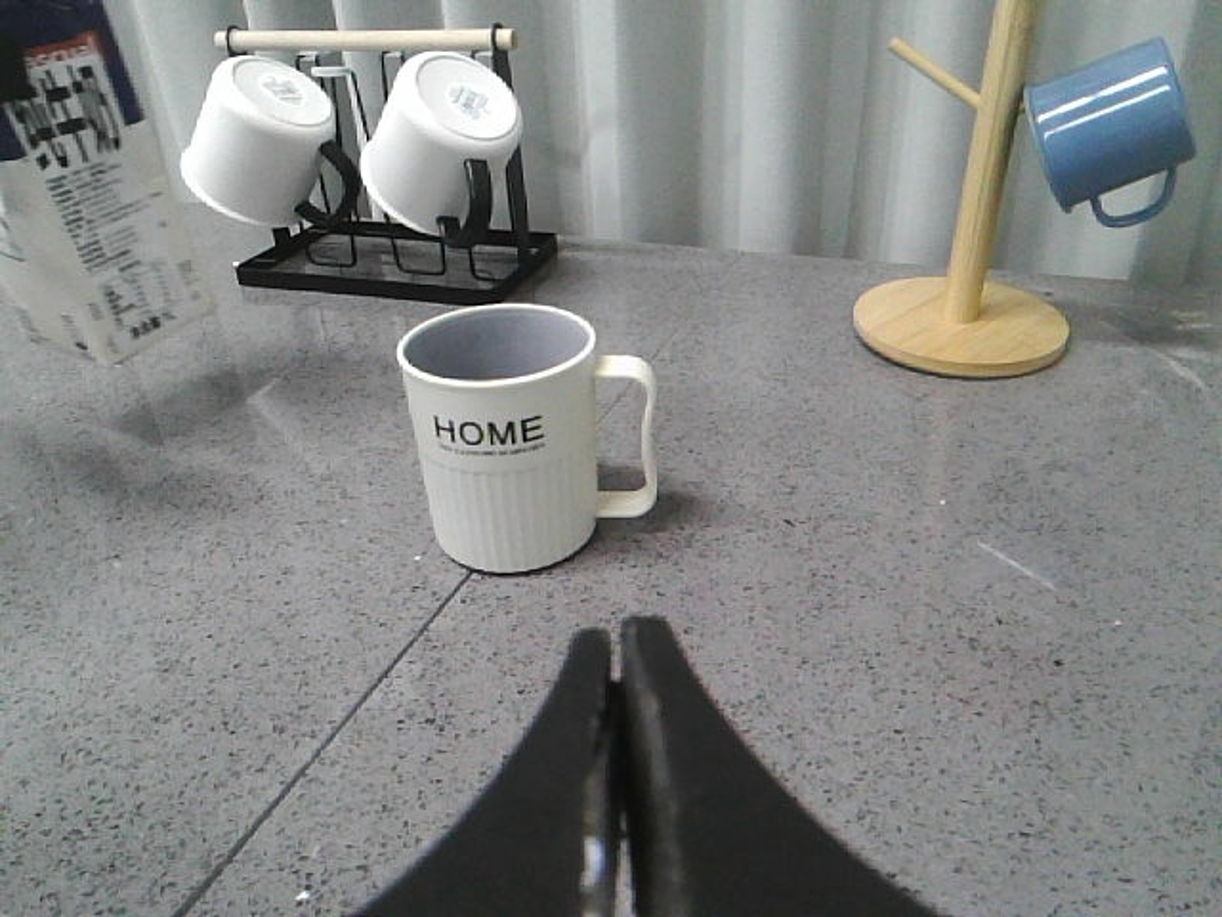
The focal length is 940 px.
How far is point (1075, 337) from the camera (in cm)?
59.8
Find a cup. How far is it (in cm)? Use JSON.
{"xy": [510, 344], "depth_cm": 42.6}
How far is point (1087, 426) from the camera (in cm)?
50.3
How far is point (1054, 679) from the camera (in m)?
0.35
